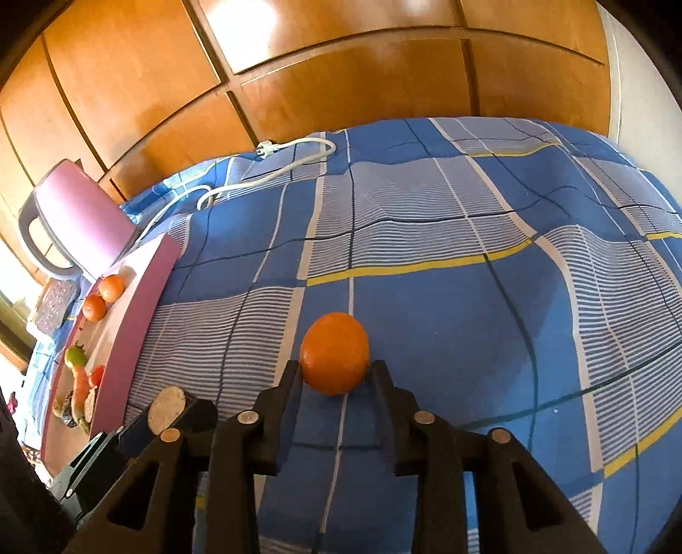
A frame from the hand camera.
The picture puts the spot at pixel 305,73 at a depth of 298 millimeters.
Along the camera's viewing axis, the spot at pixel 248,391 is 141 millimeters out.
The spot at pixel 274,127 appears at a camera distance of 375 millimeters.
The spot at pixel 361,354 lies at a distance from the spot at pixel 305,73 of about 423 millimeters.
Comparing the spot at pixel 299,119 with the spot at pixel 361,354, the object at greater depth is the spot at pixel 299,119.
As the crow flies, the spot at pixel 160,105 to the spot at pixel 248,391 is 523 millimeters.
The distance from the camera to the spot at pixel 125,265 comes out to 277 millimeters.
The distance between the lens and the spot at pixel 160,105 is 306 millimeters.
